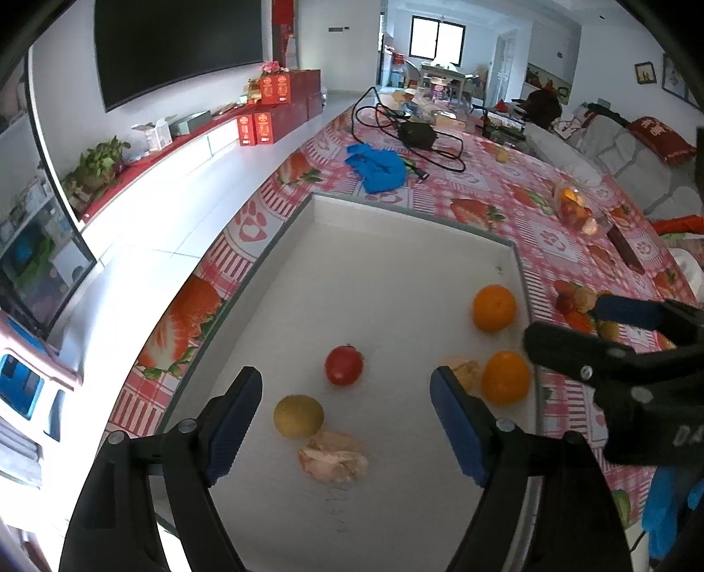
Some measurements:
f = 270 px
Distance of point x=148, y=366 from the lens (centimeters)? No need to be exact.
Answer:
14
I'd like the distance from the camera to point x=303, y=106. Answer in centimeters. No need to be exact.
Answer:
211
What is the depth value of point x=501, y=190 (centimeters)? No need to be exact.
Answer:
37
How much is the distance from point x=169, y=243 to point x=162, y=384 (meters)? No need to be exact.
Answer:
1.23
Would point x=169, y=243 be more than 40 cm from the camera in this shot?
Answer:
Yes
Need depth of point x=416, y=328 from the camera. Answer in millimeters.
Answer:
195
